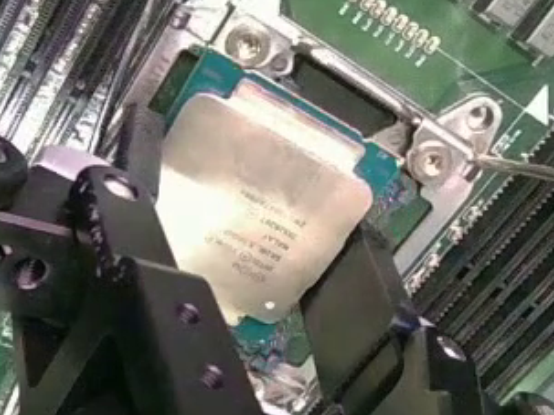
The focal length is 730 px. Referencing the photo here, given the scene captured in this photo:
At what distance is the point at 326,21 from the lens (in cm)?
15.1

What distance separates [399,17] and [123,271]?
0.090 metres

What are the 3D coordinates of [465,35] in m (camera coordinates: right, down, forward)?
(0.038, -0.035, 0.155)

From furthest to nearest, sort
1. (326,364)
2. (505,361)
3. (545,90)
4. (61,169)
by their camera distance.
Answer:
(505,361), (545,90), (326,364), (61,169)

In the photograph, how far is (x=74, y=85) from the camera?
0.488ft

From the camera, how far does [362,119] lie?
16.0 cm

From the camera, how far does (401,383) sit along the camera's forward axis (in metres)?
0.117

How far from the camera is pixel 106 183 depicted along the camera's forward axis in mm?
111

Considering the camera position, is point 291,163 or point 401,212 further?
point 401,212

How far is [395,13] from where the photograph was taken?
152 mm

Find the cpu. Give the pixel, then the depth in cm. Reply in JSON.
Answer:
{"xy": [269, 220], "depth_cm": 14.6}

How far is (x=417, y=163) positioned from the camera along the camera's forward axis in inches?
6.23

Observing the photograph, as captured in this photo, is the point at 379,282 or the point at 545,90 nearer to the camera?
the point at 379,282

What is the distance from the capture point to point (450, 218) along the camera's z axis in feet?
0.564

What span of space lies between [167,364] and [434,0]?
0.106 m

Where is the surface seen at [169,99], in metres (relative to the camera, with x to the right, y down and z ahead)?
(-0.023, -0.023, 0.153)

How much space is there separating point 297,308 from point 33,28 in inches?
3.37
